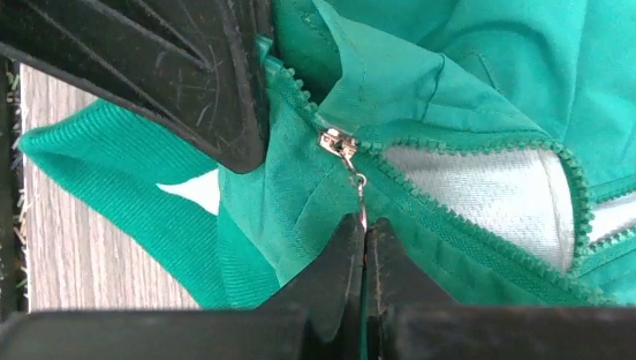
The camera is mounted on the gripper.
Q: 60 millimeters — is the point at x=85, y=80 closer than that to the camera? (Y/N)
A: N
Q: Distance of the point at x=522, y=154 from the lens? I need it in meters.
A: 0.140
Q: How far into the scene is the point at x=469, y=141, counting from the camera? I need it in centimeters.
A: 14.3
